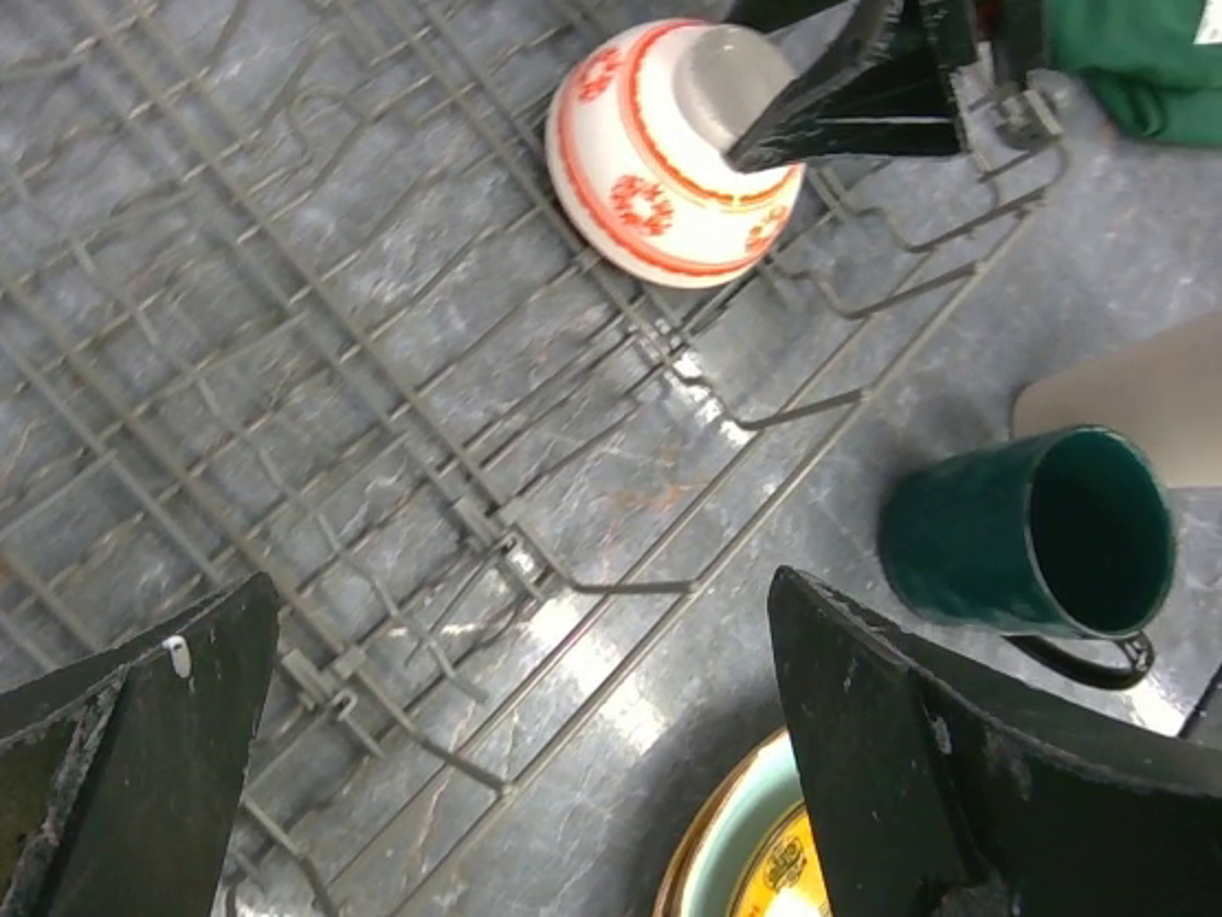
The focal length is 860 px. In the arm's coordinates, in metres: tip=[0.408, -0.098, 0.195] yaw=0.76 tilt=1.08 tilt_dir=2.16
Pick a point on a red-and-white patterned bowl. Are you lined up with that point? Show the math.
Red-and-white patterned bowl: pixel (647, 188)
Spot straight below the gripper: (372, 618)
Gap right in the image ≈ 0.089 m
Gap up in the image ≈ 0.159 m
Image right, in the arm's axes = (cos(yaw), sin(yaw)) = (cos(0.76), sin(0.76)) = (0.725, 0.689)
Image up, in the arm's axes = (-sin(yaw), cos(yaw)) = (-0.689, 0.725)
Move = gap right × image right + gap up × image up = 0.089 × (0.725, 0.689) + 0.159 × (-0.689, 0.725) = (-0.045, 0.177) m
Target = tip + move = (0.408, -0.098) + (-0.045, 0.177) = (0.363, 0.079) m
Distance to move = √((-0.045)² + 0.177²) = 0.183 m
Lined up (within 0.02 m)? 0.183 ≥ 0.02, so no
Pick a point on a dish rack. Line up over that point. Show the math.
Dish rack: pixel (207, 286)
Spot straight below the gripper: (372, 618)
Gap right in the image ≈ -0.066 m
Gap up in the image ≈ 0.121 m
Image right, in the arm's axes = (cos(yaw), sin(yaw)) = (cos(0.76), sin(0.76)) = (0.725, 0.689)
Image up, in the arm's axes = (-sin(yaw), cos(yaw)) = (-0.689, 0.725)
Move = gap right × image right + gap up × image up = -0.066 × (0.725, 0.689) + 0.121 × (-0.689, 0.725) = (-0.131, 0.042) m
Target = tip + move = (0.408, -0.098) + (-0.131, 0.042) = (0.277, -0.056) m
Distance to move = √((-0.131)² + 0.042²) = 0.138 m
Lined up to begin with (within 0.02 m)? 0.138 ≥ 0.02, so no
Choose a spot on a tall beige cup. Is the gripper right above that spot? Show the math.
Tall beige cup: pixel (1157, 390)
Spot straight below the gripper: (372, 618)
Gap right in the image ≈ 0.333 m
Gap up in the image ≈ 0.100 m
Image right, in the arm's axes = (cos(yaw), sin(yaw)) = (cos(0.76), sin(0.76)) = (0.725, 0.689)
Image up, in the arm's axes = (-sin(yaw), cos(yaw)) = (-0.689, 0.725)
Move = gap right × image right + gap up × image up = 0.333 × (0.725, 0.689) + 0.100 × (-0.689, 0.725) = (0.173, 0.302) m
Target = tip + move = (0.408, -0.098) + (0.173, 0.302) = (0.581, 0.204) m
Distance to move = √(0.173² + 0.302²) = 0.348 m
Lined up (within 0.02 m)? 0.348 ≥ 0.02, so no
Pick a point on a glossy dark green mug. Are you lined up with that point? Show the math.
Glossy dark green mug: pixel (974, 555)
Spot straight below the gripper: (372, 618)
Gap right in the image ≈ 0.246 m
Gap up in the image ≈ 0.027 m
Image right, in the arm's axes = (cos(yaw), sin(yaw)) = (cos(0.76), sin(0.76)) = (0.725, 0.689)
Image up, in the arm's axes = (-sin(yaw), cos(yaw)) = (-0.689, 0.725)
Move = gap right × image right + gap up × image up = 0.246 × (0.725, 0.689) + 0.027 × (-0.689, 0.725) = (0.160, 0.189) m
Target = tip + move = (0.408, -0.098) + (0.160, 0.189) = (0.568, 0.091) m
Distance to move = √(0.160² + 0.189²) = 0.248 m
Lined up (within 0.02 m)? 0.248 ≥ 0.02, so no
